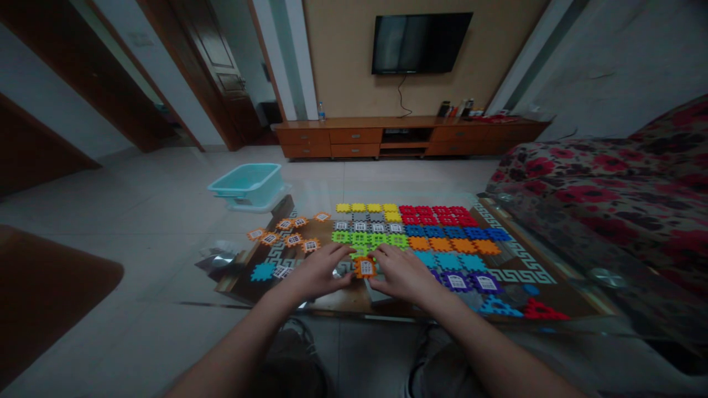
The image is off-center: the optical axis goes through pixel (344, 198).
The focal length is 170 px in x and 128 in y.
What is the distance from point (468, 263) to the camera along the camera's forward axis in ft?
1.400

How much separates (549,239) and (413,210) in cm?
86.8

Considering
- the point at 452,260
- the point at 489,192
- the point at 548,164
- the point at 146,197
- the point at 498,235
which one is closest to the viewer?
the point at 452,260

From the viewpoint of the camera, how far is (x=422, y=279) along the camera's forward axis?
0.276m

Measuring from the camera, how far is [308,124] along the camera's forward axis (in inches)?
77.29

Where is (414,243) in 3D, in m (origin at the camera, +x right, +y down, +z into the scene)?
(0.196, 0.167, 0.481)

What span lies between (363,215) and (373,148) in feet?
4.737

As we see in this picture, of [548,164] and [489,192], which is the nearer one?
[548,164]

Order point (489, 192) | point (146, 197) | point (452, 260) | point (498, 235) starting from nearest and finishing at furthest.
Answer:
1. point (452, 260)
2. point (498, 235)
3. point (489, 192)
4. point (146, 197)

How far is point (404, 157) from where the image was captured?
196.2 centimetres

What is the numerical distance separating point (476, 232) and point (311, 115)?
79.85 inches

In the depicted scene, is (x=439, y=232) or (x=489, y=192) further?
(x=489, y=192)

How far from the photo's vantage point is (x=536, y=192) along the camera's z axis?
87.6 cm

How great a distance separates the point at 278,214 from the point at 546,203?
128.5 cm

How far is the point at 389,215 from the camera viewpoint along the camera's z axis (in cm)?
58.4

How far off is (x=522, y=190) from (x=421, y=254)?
0.960m

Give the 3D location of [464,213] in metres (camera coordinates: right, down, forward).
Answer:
(0.414, 0.071, 0.592)

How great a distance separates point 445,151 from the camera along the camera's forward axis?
1.796 m

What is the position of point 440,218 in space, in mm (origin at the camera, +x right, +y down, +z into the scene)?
(323, 88, 576)

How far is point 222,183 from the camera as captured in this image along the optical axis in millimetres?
608

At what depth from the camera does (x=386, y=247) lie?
0.349 m

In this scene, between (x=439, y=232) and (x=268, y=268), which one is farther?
(x=439, y=232)

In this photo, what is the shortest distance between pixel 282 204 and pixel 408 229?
1.830 feet
